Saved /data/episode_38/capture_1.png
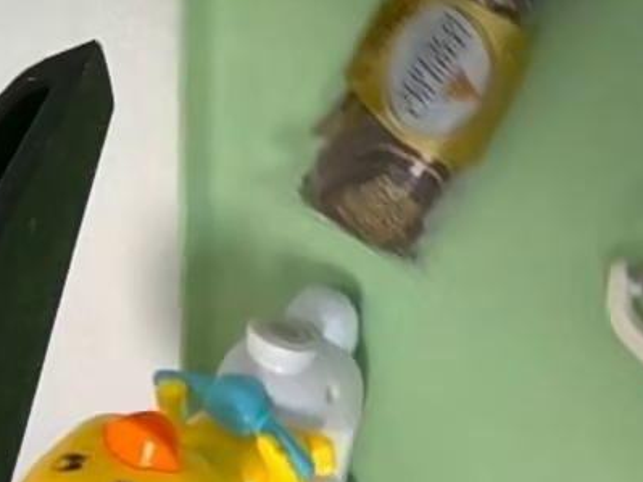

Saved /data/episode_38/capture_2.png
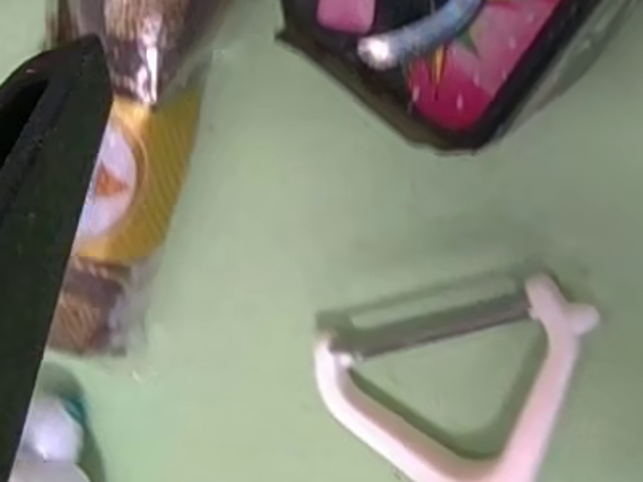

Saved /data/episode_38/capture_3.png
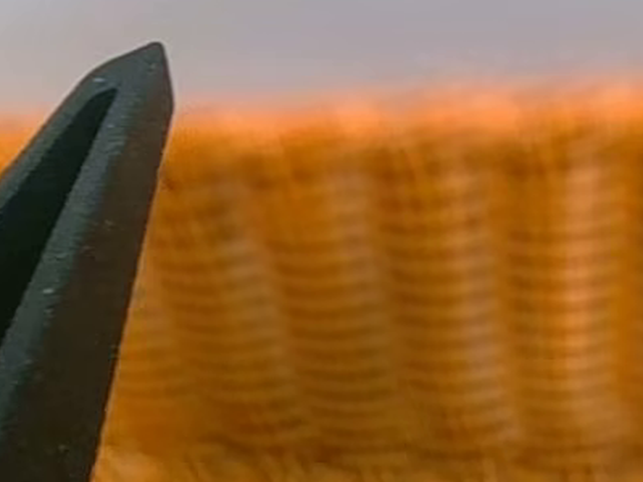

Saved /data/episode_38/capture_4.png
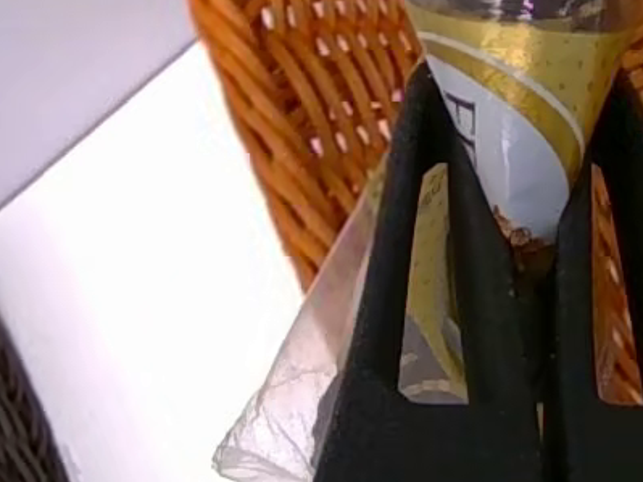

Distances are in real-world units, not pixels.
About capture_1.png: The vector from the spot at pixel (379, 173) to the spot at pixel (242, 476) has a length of 9.1 cm.
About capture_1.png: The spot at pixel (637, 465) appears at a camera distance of 28.7 cm.
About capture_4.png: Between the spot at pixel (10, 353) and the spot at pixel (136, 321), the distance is 7.3 cm.
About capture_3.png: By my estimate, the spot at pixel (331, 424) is 24.5 cm from the camera.
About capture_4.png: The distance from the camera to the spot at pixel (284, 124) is 19.6 cm.
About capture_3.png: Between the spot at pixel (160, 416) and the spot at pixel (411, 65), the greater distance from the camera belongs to the spot at pixel (160, 416).
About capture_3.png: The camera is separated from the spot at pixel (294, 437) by 25.0 cm.
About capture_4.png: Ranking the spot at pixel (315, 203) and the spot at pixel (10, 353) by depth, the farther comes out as the spot at pixel (10, 353).
